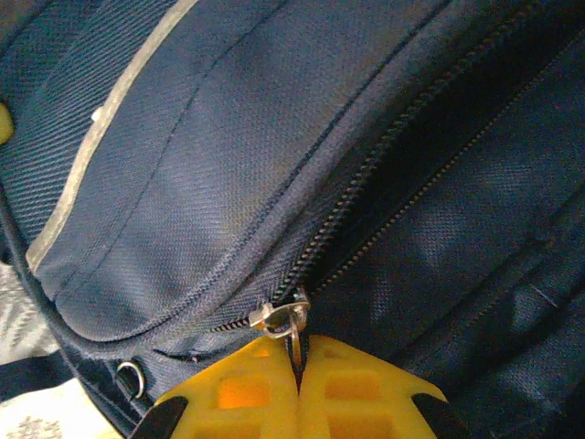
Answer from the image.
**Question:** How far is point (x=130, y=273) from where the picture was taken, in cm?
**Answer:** That's 9.9 cm.

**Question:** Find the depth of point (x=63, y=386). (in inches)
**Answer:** It's roughly 8.4 in from the lens.

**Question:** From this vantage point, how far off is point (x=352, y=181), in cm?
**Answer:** Maybe 7.7 cm.

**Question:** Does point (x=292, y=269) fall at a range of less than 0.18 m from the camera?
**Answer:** yes

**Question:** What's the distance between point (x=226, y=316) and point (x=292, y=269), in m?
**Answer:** It comes to 0.020 m.

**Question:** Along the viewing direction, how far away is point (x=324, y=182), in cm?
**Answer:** 7.5 cm, roughly.

